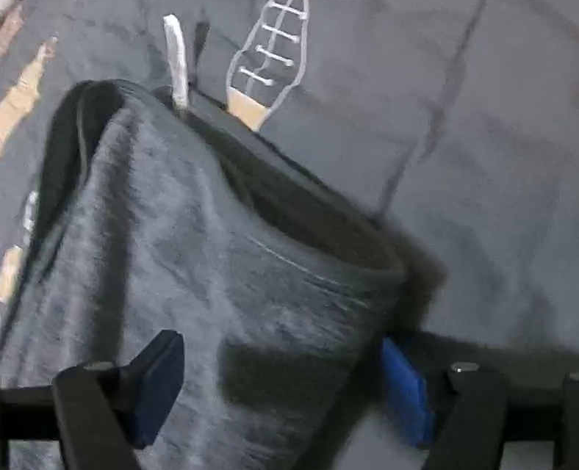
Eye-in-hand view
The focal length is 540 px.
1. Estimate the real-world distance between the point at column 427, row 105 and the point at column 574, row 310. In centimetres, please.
~9.4 cm
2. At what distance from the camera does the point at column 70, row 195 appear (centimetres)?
~32.8 cm
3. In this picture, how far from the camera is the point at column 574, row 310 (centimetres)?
~13.3 cm
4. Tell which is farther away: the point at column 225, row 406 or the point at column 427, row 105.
The point at column 427, row 105
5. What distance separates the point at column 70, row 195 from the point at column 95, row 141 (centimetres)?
~4.0 cm
